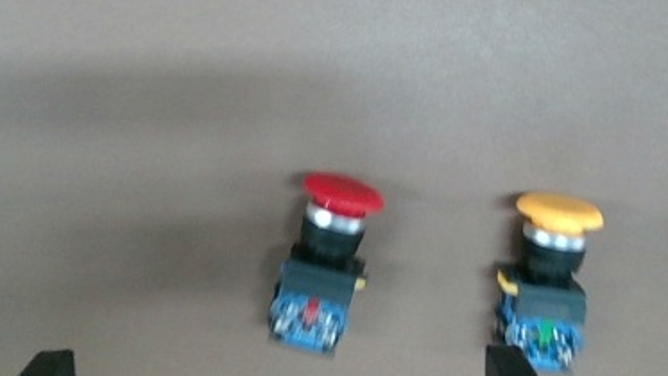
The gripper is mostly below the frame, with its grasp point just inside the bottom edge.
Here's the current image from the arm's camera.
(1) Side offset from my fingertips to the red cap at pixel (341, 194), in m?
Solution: Maybe 0.019 meters to the right.
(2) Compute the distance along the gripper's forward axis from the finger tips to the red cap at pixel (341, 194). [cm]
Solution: About 14.4 centimeters along the axis.
